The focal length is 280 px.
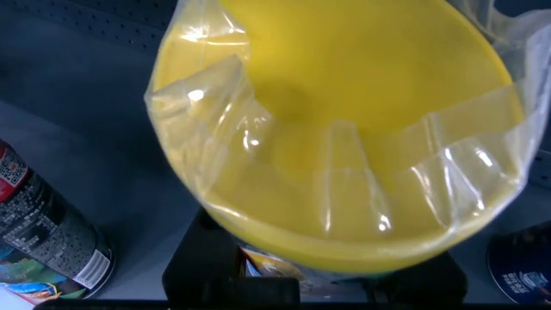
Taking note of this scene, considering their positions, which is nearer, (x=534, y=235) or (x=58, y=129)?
(x=534, y=235)

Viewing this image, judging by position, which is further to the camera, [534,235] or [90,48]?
[90,48]

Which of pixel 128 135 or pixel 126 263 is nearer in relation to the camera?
pixel 126 263

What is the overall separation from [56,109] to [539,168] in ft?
1.791

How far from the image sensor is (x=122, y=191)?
0.953 feet

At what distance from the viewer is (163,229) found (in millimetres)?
266

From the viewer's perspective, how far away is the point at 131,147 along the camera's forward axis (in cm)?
31.8

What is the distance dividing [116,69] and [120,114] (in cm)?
8.4

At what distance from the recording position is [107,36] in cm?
40.7

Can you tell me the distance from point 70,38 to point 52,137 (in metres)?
0.186

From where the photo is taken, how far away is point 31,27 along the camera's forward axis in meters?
0.427

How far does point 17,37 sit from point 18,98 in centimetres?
13.2

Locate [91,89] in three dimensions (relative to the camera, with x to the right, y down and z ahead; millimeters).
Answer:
(-235, -87, 364)

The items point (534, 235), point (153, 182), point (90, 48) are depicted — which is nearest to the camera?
point (534, 235)

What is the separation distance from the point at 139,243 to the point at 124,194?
5.9 cm

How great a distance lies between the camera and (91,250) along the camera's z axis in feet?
0.707

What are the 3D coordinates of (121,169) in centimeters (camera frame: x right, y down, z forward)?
(-16.4, 1.5, 30.4)

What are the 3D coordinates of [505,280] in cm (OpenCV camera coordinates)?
(20.2, 10.8, 24.1)

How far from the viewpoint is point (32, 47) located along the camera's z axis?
40.4 cm

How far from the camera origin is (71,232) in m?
0.195

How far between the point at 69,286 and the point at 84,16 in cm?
36.7

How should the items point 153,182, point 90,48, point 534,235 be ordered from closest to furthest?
point 534,235 < point 153,182 < point 90,48

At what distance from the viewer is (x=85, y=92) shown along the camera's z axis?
360 millimetres
